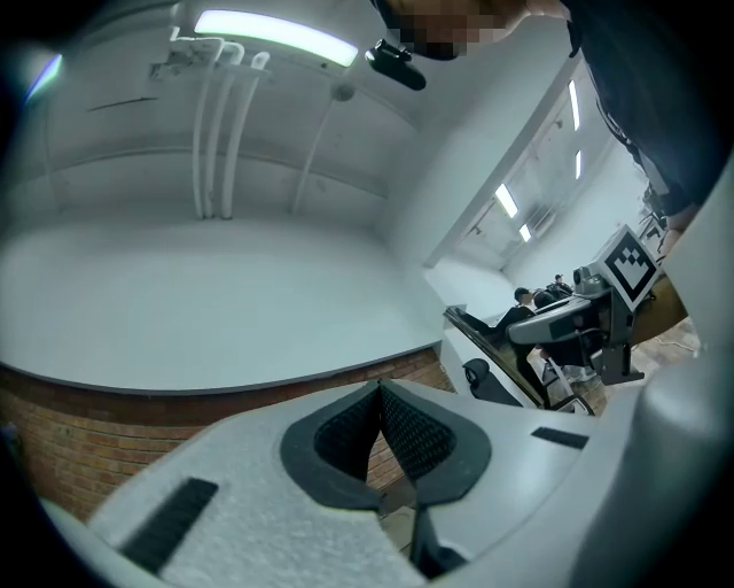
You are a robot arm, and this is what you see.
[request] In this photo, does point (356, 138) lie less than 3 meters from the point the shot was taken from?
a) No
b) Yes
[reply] b)
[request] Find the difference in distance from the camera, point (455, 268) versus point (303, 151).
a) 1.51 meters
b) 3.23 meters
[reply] a)
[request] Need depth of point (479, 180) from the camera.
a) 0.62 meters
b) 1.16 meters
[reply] b)
